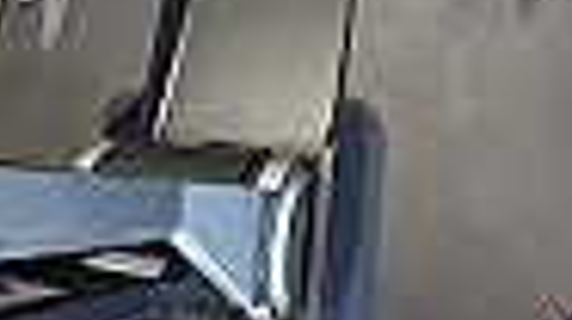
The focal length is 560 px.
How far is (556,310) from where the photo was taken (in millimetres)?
371

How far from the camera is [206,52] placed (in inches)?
21.49

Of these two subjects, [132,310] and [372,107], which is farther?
[372,107]

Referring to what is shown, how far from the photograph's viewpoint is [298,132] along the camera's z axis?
483 mm

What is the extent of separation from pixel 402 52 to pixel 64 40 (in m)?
0.351

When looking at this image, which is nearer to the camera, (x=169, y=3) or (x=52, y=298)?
(x=52, y=298)

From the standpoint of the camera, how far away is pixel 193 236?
11.90 inches

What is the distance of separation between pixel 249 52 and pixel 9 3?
0.288 m

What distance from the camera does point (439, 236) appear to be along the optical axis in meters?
0.400

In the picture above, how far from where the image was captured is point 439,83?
423mm

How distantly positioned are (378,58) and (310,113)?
0.258 feet

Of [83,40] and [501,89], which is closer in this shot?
[501,89]

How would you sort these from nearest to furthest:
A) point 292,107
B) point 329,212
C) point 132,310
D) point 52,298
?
point 52,298 → point 132,310 → point 329,212 → point 292,107

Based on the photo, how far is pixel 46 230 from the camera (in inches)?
8.28

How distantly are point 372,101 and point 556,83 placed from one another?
12.9 centimetres

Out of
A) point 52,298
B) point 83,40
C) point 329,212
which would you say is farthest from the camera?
point 83,40

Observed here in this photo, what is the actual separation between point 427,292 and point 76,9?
1.448 feet

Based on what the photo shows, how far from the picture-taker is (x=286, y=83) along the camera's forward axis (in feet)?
1.654

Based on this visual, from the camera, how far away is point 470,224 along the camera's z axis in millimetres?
397

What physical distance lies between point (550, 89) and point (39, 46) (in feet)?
1.601

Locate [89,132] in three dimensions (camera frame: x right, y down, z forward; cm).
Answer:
(-19.1, -2.7, 53.2)

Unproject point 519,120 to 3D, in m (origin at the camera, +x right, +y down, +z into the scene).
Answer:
(0.166, -0.029, 0.403)

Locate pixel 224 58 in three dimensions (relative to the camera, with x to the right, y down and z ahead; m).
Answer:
(-0.060, -0.099, 0.537)
